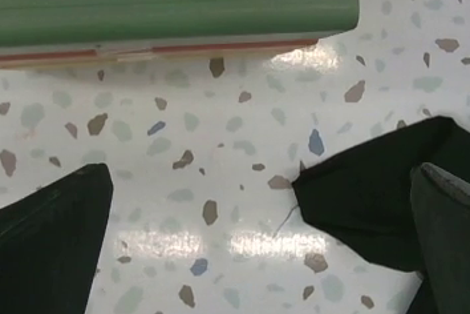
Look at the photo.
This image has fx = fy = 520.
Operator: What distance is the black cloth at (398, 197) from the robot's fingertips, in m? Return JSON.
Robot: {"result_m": 0.30}
